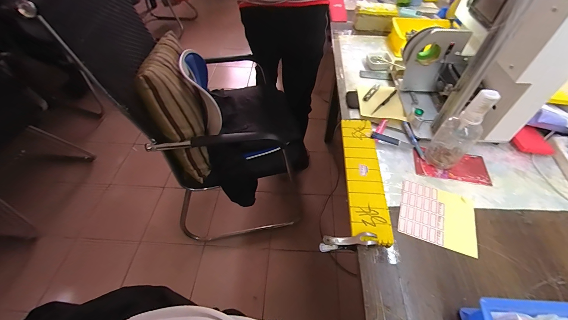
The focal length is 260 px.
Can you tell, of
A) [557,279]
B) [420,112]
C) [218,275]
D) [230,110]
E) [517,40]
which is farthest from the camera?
[218,275]

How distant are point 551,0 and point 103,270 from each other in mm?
1868

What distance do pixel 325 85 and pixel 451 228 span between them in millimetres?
1350

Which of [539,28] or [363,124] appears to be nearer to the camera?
[539,28]

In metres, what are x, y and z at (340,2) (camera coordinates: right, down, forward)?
(0.296, -0.820, 1.320)

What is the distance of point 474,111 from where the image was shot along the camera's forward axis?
50.8 cm

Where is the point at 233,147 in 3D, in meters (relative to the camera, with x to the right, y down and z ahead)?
(-0.171, -0.042, 0.873)

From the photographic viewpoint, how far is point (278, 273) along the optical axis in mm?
1226

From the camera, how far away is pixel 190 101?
84.3cm

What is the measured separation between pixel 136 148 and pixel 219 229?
964mm

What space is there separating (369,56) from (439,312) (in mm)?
813

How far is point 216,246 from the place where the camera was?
125.4cm

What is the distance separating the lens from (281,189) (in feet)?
4.194

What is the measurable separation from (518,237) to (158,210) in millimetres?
1538

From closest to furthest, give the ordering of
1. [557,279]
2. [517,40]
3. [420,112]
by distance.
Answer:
[557,279] < [517,40] < [420,112]

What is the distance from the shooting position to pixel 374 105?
0.758 m

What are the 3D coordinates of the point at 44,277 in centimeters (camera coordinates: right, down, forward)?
(-120.3, 59.3, 130.4)

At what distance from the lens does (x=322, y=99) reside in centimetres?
176.2

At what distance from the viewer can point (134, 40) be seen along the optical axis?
988mm

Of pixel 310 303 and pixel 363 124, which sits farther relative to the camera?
pixel 310 303

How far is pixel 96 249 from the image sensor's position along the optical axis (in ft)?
4.362

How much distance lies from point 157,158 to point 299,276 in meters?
1.181

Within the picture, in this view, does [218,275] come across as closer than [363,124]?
No
